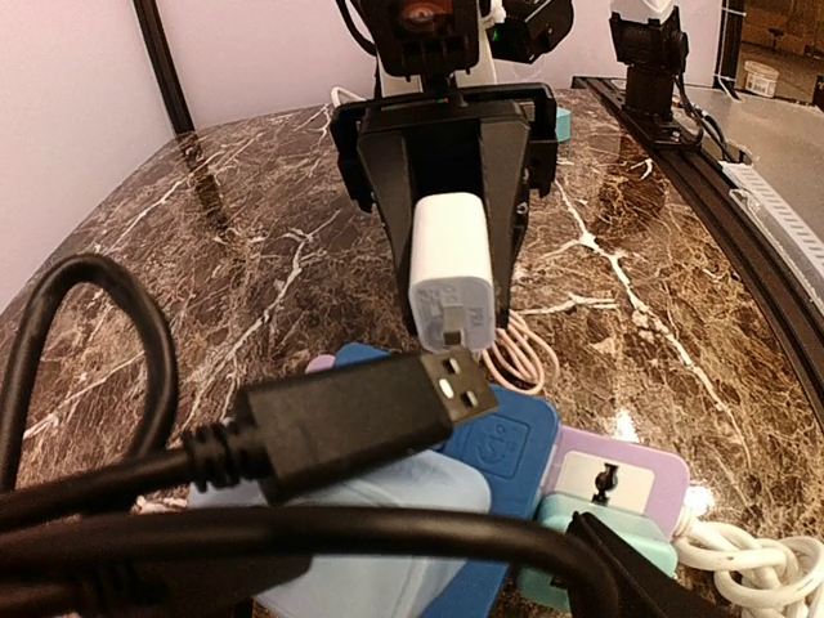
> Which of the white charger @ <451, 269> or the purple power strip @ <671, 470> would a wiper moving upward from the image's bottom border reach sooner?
The purple power strip
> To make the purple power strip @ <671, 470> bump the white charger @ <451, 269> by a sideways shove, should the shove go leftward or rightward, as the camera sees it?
Leftward
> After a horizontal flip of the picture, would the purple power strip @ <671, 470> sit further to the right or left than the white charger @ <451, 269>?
Left
